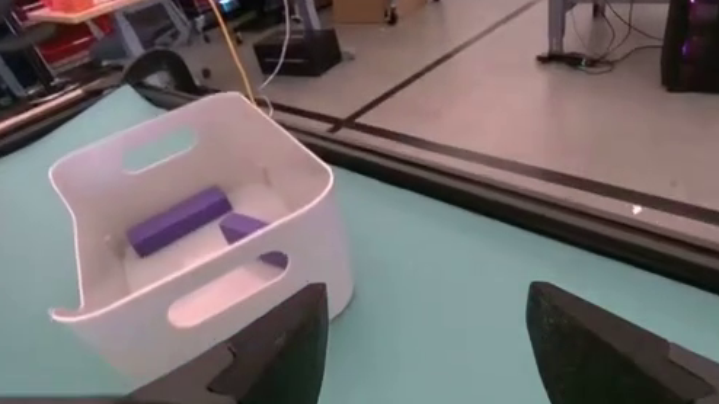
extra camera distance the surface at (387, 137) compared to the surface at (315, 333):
2087 mm.
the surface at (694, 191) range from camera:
1445 mm.
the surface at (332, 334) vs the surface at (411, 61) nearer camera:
The surface at (332, 334).
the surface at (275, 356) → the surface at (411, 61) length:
2946 mm.
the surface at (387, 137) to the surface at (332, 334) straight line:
1964 mm.
